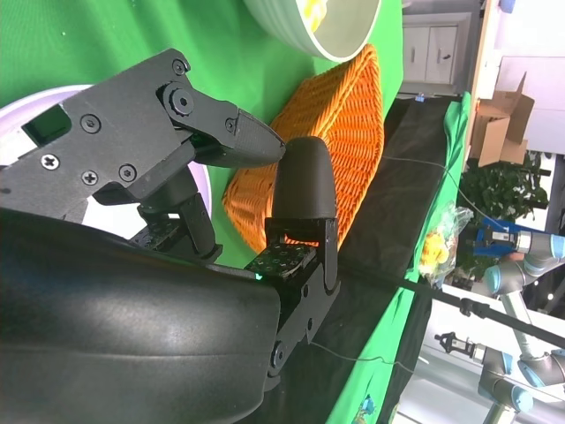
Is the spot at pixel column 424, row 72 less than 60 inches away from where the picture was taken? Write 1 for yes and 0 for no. 0
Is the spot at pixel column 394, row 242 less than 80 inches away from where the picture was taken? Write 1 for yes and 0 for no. 1
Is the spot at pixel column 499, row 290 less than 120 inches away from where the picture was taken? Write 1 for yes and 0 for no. 1
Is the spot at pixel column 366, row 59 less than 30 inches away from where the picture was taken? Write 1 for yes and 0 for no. 1
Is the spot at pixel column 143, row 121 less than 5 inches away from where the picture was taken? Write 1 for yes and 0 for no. 1
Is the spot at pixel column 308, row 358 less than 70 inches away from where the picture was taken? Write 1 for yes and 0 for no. 1
